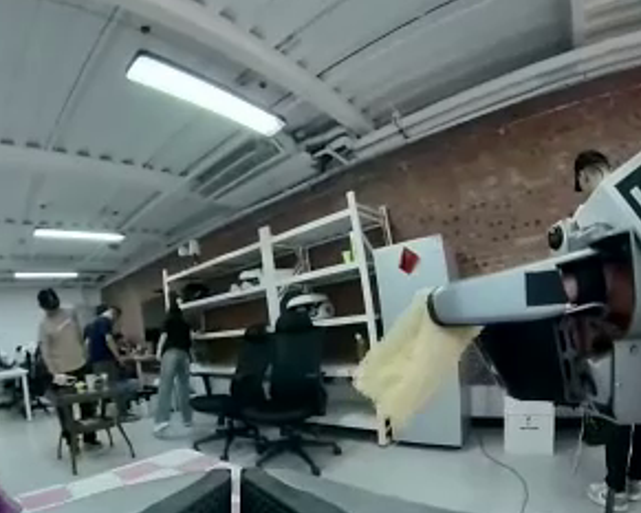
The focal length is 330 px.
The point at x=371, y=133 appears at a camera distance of 10ft.
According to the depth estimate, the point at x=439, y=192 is 10ft from the camera.
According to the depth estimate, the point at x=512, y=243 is 9ft from the camera.
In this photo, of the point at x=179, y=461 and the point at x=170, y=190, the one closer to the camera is the point at x=179, y=461.
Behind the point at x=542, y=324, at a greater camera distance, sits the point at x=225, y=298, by 11ft.
